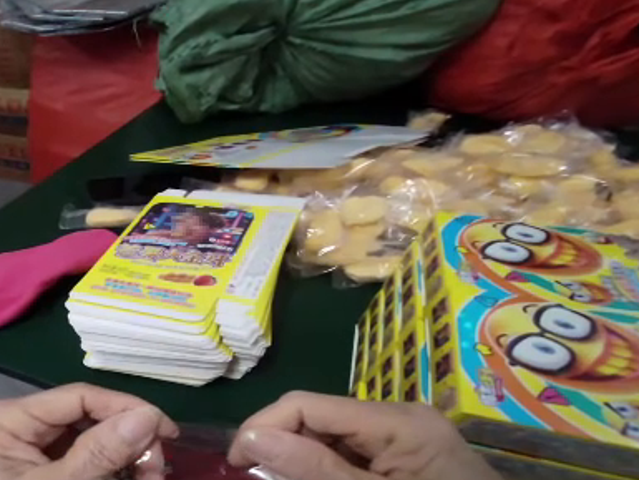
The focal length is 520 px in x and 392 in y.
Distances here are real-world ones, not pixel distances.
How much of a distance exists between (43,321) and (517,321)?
0.319 metres

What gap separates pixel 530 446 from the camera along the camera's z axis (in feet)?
0.873

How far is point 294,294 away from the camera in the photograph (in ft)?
1.781

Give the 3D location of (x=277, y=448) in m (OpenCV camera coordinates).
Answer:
(-0.009, 0.097, 0.187)

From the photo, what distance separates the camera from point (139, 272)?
388 mm

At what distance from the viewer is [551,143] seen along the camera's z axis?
0.768 m

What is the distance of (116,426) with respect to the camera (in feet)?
0.559

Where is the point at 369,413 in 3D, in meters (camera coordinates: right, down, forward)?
(0.019, 0.078, 0.195)

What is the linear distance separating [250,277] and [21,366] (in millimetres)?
207

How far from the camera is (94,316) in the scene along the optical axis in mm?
336

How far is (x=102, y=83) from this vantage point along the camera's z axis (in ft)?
4.401

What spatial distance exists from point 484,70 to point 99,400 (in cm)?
84.4

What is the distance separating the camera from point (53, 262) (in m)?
0.468

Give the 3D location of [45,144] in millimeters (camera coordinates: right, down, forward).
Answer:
(-732, -394, 1450)

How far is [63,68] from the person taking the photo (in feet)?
4.443
